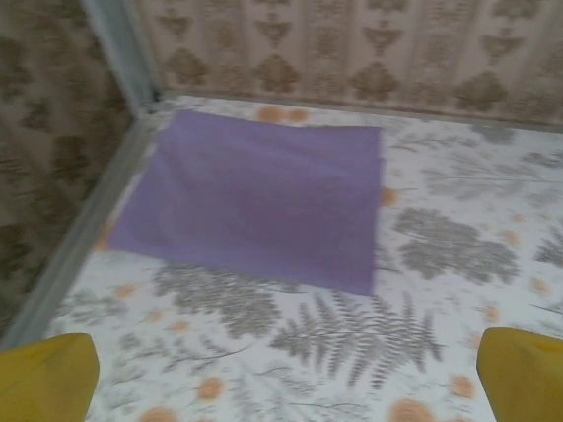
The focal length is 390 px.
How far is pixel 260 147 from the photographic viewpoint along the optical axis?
1.588 ft

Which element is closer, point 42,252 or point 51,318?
point 51,318

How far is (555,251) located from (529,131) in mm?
183

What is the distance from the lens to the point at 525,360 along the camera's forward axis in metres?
0.077

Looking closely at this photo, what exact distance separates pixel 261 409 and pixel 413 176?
1.022 feet

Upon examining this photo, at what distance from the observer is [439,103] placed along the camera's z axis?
54.4 cm

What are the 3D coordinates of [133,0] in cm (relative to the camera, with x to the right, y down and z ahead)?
(-20.1, -28.6, 51.3)

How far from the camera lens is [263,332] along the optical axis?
14.60 inches

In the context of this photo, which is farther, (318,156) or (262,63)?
(262,63)

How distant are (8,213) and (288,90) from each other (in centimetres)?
39.8

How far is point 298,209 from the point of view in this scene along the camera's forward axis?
427mm

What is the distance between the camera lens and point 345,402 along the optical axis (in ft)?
1.089

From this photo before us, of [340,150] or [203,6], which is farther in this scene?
[203,6]

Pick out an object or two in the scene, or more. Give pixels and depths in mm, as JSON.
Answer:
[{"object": "metal frame post", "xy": [113, 30], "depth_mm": 521}, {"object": "lavender t-shirt", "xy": [257, 192], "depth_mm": 443}]

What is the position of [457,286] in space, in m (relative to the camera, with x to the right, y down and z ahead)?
(0.177, 0.076, 0.387)

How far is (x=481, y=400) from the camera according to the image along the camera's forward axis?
327 mm

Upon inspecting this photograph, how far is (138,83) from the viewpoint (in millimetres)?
591

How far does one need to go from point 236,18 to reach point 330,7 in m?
0.127
